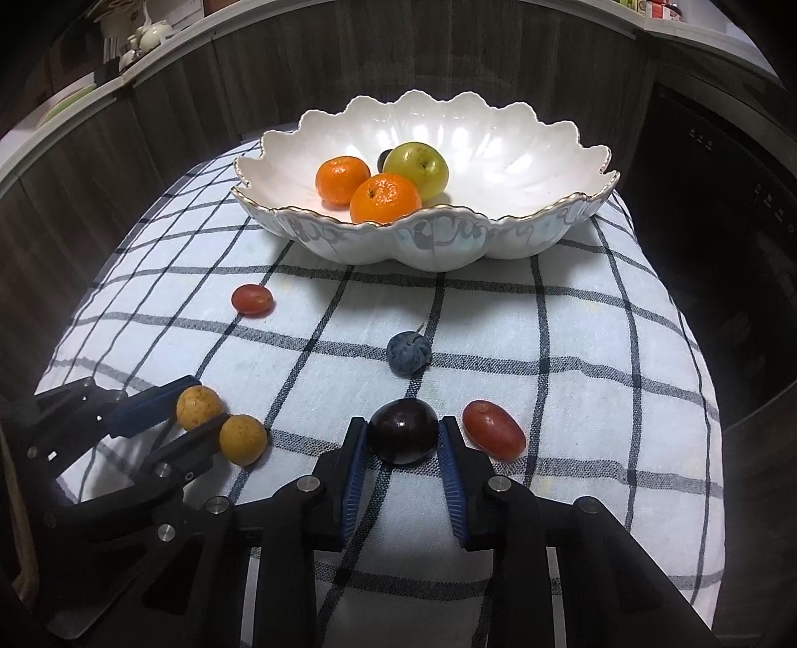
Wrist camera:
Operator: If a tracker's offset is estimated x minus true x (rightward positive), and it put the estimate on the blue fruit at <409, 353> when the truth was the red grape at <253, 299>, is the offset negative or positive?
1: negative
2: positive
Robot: 2
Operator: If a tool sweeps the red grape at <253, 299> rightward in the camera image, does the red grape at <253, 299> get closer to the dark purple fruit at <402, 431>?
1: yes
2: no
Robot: 1
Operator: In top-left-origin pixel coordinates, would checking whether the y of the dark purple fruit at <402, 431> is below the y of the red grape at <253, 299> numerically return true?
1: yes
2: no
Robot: 2
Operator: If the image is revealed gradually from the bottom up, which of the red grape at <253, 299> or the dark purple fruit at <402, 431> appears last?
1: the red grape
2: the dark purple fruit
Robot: 1
